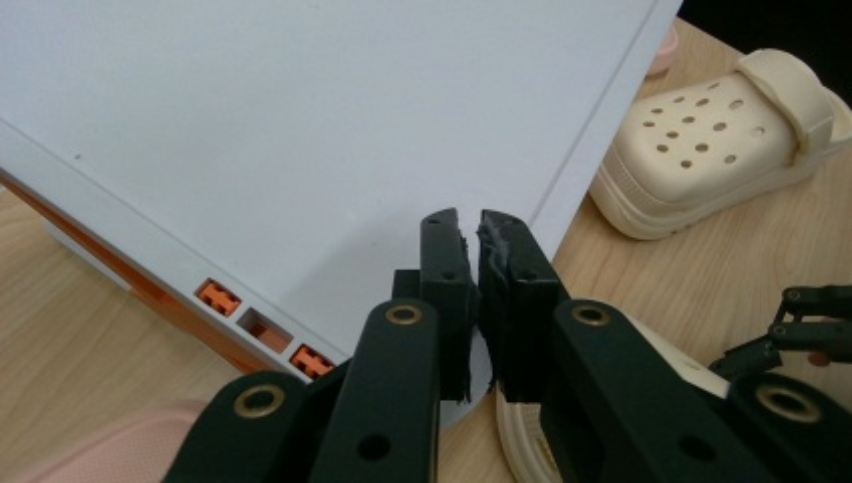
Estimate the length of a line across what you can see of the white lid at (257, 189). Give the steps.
True size ≈ 14.6 cm
Edge pixels: (25, 189), (585, 189)
Size in pixels = 585 − 25 = 560 px
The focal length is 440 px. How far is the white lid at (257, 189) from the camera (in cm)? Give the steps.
Distance = focal length × true size / size in pixels = 440 × 14.6 / 560 = 11.5 cm
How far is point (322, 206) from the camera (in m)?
0.117
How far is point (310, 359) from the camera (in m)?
0.096
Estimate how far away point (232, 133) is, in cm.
12.2
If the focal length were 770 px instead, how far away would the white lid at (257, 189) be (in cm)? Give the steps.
Distance = focal length × true size / size in pixels = 770 × 14.6 / 560 = 20.1 cm
